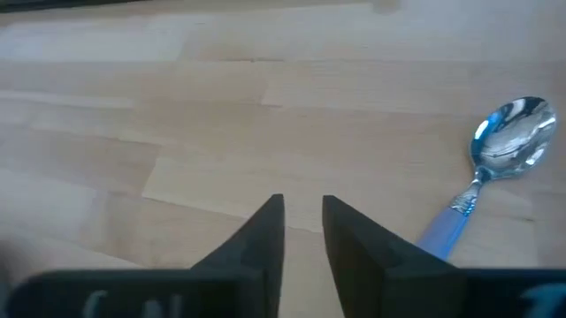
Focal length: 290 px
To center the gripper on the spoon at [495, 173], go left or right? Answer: Looks like right.
